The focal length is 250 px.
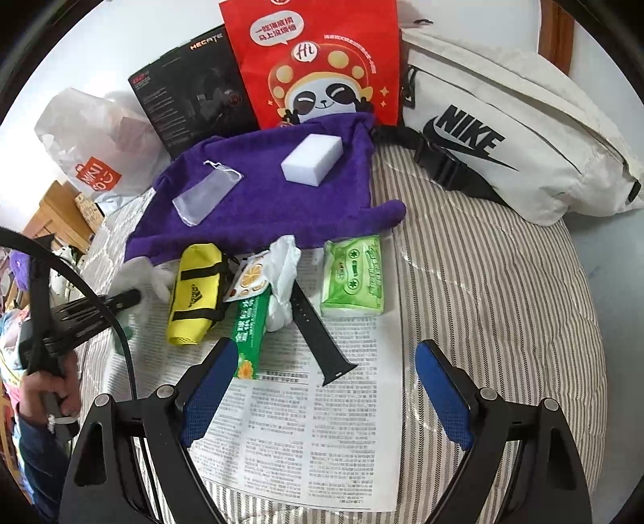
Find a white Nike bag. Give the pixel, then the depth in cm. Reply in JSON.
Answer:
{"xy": [503, 133], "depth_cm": 19.1}

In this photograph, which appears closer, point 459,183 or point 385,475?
point 385,475

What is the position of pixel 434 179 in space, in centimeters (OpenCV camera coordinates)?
(14.2, -12.4, 28.9)

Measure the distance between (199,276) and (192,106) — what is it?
0.310m

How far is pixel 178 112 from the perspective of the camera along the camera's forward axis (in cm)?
30.9

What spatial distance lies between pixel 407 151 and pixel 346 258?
227 millimetres

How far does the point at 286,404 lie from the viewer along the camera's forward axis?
7.44 inches

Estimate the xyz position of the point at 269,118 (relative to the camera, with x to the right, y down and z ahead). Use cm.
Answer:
(-9.2, -24.9, 33.5)

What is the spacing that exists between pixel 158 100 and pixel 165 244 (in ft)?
0.913

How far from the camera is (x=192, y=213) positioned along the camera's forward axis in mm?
313

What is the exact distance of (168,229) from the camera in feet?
1.028

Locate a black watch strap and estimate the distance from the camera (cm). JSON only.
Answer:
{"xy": [318, 335], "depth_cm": 21.6}

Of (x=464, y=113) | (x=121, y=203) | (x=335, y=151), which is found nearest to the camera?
(x=464, y=113)

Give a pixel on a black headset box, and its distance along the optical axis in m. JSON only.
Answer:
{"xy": [193, 89], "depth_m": 0.275}

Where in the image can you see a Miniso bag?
(93, 145)

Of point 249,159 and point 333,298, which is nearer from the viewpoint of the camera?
point 333,298

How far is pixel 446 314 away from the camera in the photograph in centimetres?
20.8

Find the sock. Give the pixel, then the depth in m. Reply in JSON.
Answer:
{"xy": [157, 278], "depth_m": 0.225}

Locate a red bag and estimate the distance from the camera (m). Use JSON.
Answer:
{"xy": [318, 65], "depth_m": 0.251}

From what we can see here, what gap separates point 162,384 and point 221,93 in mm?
418

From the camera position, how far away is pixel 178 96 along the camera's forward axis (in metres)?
0.281

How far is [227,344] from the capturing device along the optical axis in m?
0.099

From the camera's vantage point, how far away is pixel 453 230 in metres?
0.250
